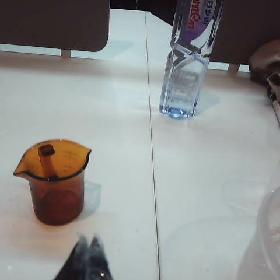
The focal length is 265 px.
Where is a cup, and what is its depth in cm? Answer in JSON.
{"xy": [56, 181], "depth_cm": 21.6}
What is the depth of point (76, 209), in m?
0.25
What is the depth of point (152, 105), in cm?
46.9
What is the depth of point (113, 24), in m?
0.97
